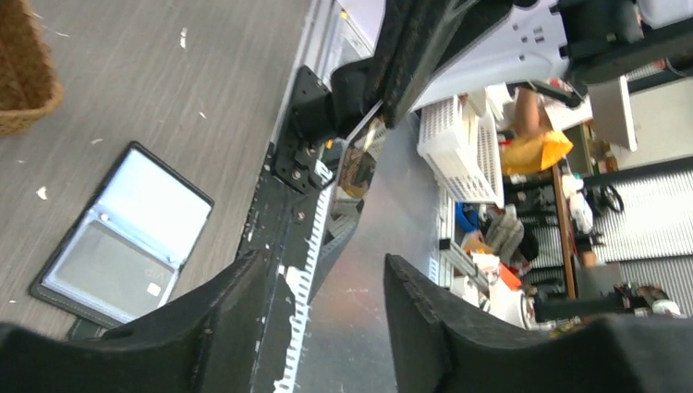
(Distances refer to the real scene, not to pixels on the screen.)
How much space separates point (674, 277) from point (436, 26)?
422.3 centimetres

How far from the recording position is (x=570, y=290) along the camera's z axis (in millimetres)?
2325

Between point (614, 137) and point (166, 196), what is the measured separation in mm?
1025

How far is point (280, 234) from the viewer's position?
507 millimetres

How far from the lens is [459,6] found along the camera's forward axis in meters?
0.13

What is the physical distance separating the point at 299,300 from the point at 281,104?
10.70 inches

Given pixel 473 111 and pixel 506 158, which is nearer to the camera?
pixel 473 111

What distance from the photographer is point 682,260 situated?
336.7 cm

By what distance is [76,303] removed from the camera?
299 mm

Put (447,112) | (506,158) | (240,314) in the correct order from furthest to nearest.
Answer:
(506,158) → (447,112) → (240,314)

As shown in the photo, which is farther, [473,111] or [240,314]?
[473,111]

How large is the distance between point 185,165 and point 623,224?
429.2 centimetres

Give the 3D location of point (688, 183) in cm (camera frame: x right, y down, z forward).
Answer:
(306.9, -11.5, 369.0)

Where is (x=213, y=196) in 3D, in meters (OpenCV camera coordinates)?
(-0.147, 0.000, 0.436)

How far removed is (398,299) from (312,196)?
46.9 centimetres

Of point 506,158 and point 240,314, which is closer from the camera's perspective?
point 240,314

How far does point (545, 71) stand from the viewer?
43.2cm

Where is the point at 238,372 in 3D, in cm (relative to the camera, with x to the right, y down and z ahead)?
(-2.8, 4.5, 10.0)

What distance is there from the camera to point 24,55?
288 millimetres

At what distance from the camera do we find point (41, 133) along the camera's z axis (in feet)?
1.01

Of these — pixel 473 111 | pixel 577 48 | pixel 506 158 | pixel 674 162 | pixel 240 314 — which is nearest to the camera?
pixel 240 314

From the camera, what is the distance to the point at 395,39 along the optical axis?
0.412 feet

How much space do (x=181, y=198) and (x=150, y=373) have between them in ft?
1.21
